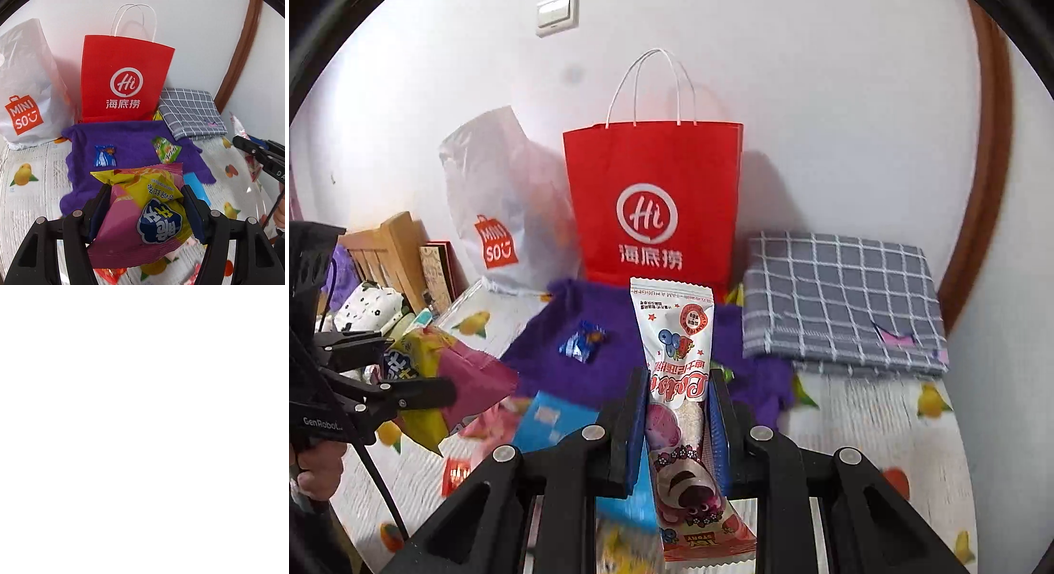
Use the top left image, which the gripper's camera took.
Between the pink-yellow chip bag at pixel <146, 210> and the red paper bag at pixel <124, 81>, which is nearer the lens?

For the red paper bag at pixel <124, 81> versus the pink-yellow chip bag at pixel <146, 210>, closer to the camera is the pink-yellow chip bag.

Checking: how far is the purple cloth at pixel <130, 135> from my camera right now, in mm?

The camera sees the purple cloth at pixel <130, 135> at a depth of 404 millimeters.

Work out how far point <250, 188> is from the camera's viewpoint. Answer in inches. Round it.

The camera sees point <250, 188> at a depth of 14 inches.

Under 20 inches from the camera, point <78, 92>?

Yes

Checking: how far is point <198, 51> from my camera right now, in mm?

The distance between the lens and point <198, 51> is 440 millimeters.

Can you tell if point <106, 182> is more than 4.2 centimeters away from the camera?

Yes

